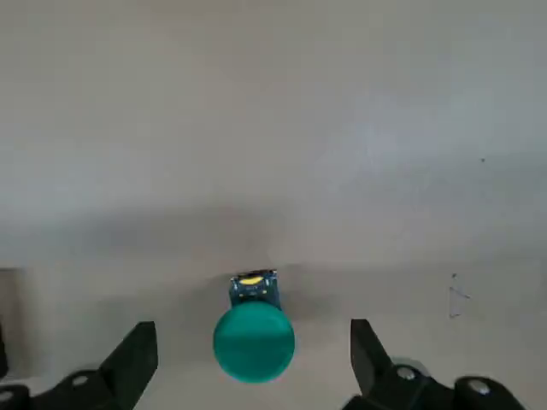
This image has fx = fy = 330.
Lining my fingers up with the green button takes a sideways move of 1 mm left.
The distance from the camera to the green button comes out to 157 mm.
